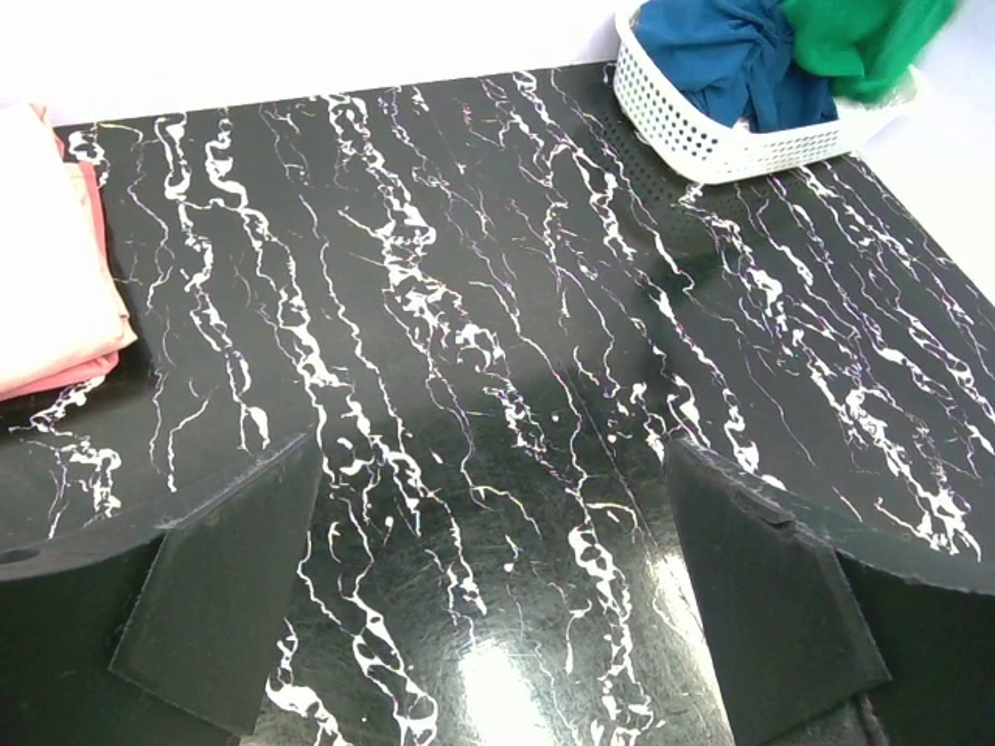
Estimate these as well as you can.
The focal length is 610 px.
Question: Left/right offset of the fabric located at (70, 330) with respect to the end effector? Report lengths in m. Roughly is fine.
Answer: 0.28 metres left to line up with the fabric located at (70, 330).

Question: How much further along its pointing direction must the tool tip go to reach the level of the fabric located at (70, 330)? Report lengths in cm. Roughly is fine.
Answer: The fabric located at (70, 330) is 20 centimetres ahead.

